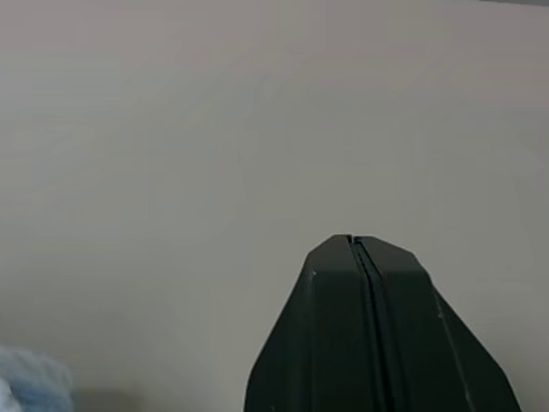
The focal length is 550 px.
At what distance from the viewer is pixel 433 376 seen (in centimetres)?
6.1

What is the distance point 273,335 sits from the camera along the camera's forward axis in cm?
7.2

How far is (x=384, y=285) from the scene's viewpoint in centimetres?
7.2

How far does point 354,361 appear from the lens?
0.205 feet

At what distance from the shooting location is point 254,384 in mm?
67

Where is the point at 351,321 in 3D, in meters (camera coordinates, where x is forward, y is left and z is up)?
(0.067, -0.009, -0.014)

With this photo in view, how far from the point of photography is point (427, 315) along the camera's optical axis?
0.223 ft

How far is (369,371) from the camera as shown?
6.2 cm

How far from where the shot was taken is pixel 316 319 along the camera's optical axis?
0.221ft

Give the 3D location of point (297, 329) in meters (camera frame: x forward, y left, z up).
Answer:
(0.068, -0.003, -0.015)

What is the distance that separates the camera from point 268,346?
71 millimetres

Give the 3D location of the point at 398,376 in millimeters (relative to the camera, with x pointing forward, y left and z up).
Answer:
(61, -14, -19)
